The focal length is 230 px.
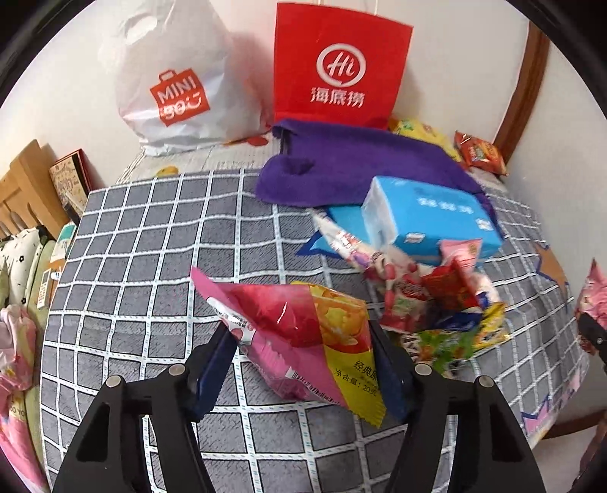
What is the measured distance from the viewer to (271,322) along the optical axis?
9.5cm

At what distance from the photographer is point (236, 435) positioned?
129mm

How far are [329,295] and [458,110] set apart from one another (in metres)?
0.672

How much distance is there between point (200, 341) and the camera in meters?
0.170

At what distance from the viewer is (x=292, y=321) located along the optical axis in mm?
94

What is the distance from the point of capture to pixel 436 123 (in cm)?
45.6

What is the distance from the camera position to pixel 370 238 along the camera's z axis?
0.244 m

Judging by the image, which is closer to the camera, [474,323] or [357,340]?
[357,340]

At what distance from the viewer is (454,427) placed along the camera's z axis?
0.130m

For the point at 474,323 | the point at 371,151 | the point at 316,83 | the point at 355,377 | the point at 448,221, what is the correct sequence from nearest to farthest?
the point at 355,377, the point at 474,323, the point at 448,221, the point at 316,83, the point at 371,151

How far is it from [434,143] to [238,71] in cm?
40.3

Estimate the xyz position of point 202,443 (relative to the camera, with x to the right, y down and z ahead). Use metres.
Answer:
(-0.070, 0.131, 0.121)

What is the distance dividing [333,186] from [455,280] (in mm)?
162

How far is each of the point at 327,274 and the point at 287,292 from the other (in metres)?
0.121

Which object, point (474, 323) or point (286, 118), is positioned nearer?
point (474, 323)

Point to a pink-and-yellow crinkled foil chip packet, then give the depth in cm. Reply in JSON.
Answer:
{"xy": [304, 330], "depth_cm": 9.3}

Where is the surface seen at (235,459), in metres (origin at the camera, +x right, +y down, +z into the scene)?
(-0.046, 0.140, 0.119)

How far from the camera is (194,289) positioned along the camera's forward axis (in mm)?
196
